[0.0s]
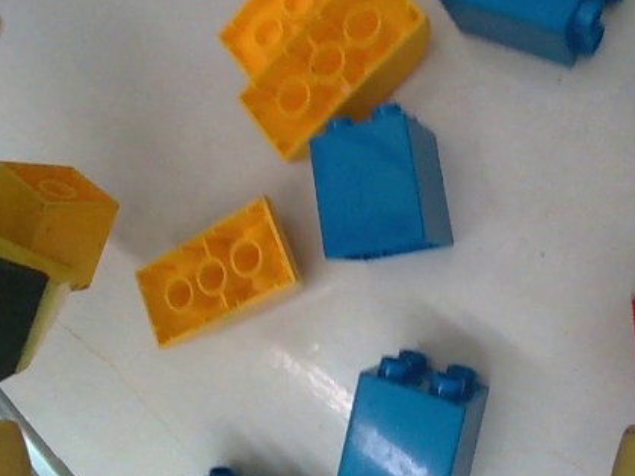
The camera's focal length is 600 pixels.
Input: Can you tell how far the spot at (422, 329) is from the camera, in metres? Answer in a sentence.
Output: The depth of the spot at (422, 329) is 0.20 m.
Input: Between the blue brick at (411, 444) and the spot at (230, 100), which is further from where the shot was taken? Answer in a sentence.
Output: Out of the spot at (230, 100) and the blue brick at (411, 444), the one further from the camera is the spot at (230, 100).
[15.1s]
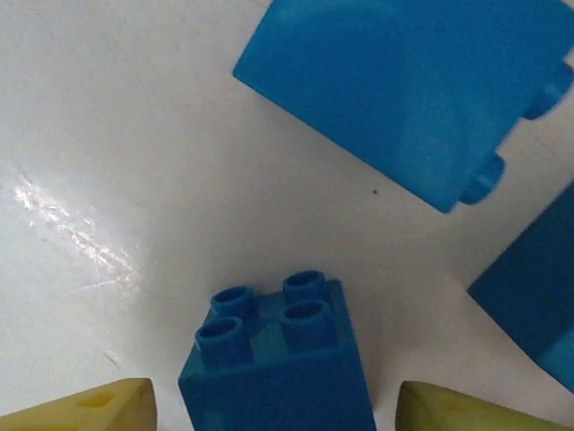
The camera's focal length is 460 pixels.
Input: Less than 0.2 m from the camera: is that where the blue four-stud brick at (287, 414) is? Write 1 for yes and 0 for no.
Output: 1
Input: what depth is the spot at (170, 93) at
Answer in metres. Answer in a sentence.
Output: The depth of the spot at (170, 93) is 0.10 m.
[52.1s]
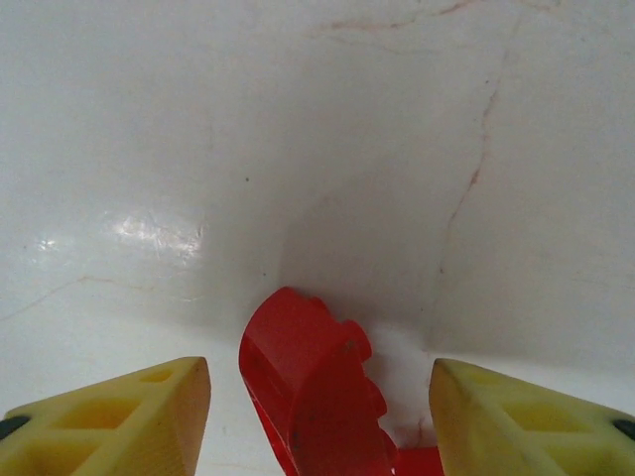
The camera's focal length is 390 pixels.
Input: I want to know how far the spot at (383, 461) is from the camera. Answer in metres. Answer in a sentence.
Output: Seen from the camera, the spot at (383, 461) lies at a depth of 0.09 m.
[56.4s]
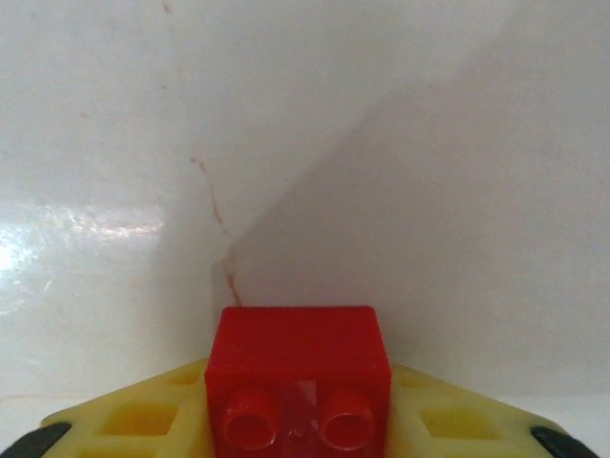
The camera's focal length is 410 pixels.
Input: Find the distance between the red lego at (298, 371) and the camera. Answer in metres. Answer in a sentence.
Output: The red lego at (298, 371) lies at roughly 0.07 m from the camera.
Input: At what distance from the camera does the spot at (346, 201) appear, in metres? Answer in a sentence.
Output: The distance from the camera to the spot at (346, 201) is 0.07 m.
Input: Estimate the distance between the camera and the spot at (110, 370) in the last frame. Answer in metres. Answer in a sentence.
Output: Along the camera's viewing axis, the spot at (110, 370) in the last frame is 0.09 m out.
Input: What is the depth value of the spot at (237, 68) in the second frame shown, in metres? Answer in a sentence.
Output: The spot at (237, 68) in the second frame shown has a depth from the camera of 0.07 m.
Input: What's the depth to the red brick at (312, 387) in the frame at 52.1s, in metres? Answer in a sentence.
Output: From where the picture was taken, the red brick at (312, 387) in the frame at 52.1s is about 0.07 m away.
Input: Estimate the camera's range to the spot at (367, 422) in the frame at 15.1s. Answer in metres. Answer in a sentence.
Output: Measured from the camera, the spot at (367, 422) in the frame at 15.1s is 0.08 m away.
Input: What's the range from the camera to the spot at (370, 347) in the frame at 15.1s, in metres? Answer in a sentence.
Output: The depth at the spot at (370, 347) in the frame at 15.1s is 0.11 m.
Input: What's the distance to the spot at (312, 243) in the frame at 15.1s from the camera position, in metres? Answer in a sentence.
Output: Along the camera's viewing axis, the spot at (312, 243) in the frame at 15.1s is 0.10 m out.
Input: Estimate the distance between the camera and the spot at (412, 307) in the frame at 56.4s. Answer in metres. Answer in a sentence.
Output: The z-distance from the camera to the spot at (412, 307) in the frame at 56.4s is 0.08 m.
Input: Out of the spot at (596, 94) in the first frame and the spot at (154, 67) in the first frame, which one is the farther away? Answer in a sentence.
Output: Comparing the spot at (596, 94) in the first frame with the spot at (154, 67) in the first frame, the object at greater depth is the spot at (154, 67) in the first frame.
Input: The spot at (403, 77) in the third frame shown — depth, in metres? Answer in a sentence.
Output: The image puts the spot at (403, 77) in the third frame shown at a depth of 0.08 m.
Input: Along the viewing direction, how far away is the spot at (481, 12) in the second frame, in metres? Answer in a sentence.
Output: Along the camera's viewing axis, the spot at (481, 12) in the second frame is 0.06 m out.
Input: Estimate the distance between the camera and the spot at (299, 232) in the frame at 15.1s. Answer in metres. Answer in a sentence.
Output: The camera sees the spot at (299, 232) in the frame at 15.1s at a depth of 0.10 m.
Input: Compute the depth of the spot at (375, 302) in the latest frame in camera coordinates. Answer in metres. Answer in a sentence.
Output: The camera is separated from the spot at (375, 302) in the latest frame by 0.08 m.
